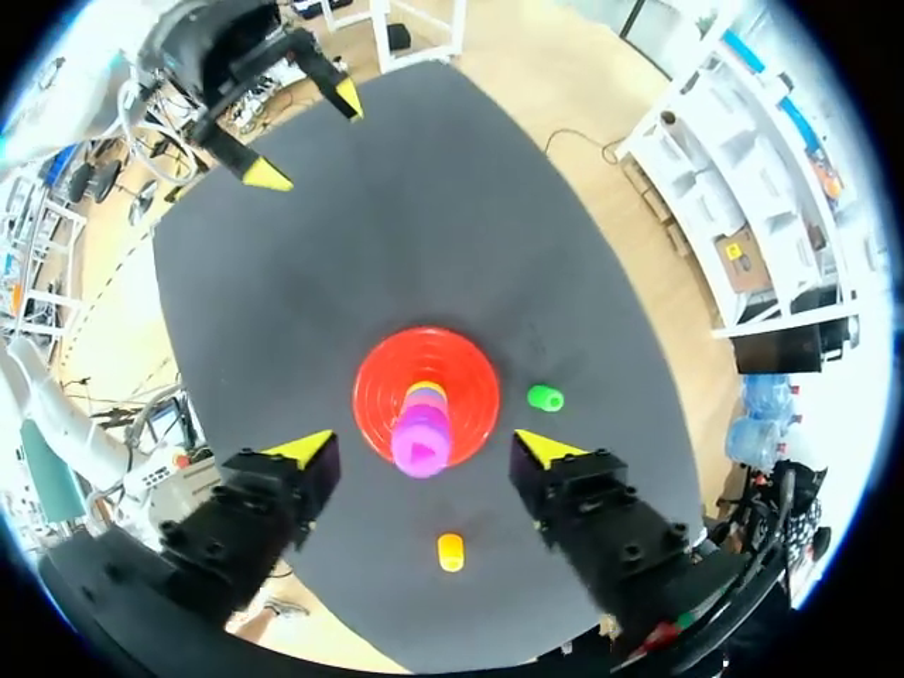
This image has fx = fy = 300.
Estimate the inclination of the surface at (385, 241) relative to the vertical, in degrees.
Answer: 90
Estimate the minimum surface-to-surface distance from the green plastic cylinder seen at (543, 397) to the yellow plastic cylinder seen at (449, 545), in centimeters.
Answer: 19.9
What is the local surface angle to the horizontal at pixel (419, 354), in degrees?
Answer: 4
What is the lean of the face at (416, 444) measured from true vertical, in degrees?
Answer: 87
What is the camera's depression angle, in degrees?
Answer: 85
